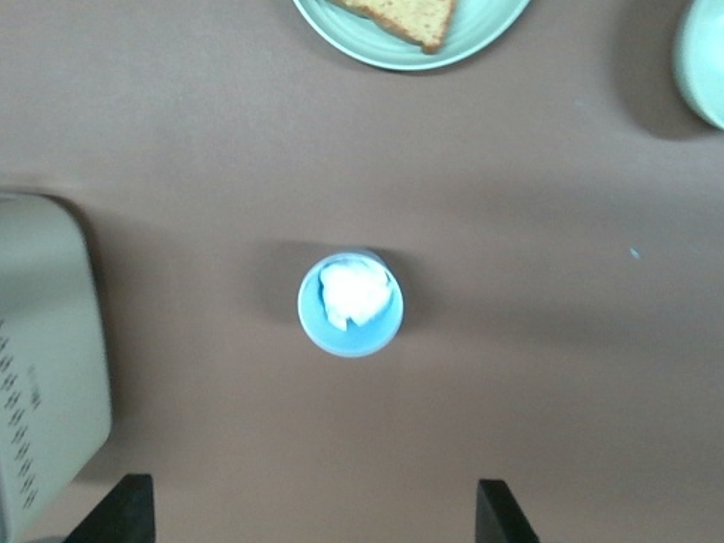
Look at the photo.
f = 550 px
**Question:** Is the plate at (516, 0) nearer to the point the photo was taken from than the spot at (383, 461)?
**Answer:** Yes.

**Question:** Please estimate how far the plate at (516, 0) lies from the paler cup at (349, 303). In mm, please. Leave out the unit.
**Answer:** 257

**Question:** Depth of the paler cup at (349, 303) from the viewer, in mm? Leave out the unit.
**Answer:** 448

**Question:** How much deeper does the spot at (229, 396) sit in the image than the spot at (120, 12), in mm? Leave out the unit.
**Answer:** 76

**Question:** Depth estimate for the spot at (656, 218), please. In mm, please. Leave out the unit.
**Answer:** 458

**Question:** I want to know how far the spot at (31, 320) is from the camera. In mm, please. Leave out the unit.
**Answer:** 381

**Question:** From the spot at (120, 12), how far is the spot at (293, 385), in mm? Leave out the unit.
**Answer:** 341

**Question:** Checking: how far is the spot at (293, 385) from my camera right now, in mm? Leave out the unit.
**Answer:** 504

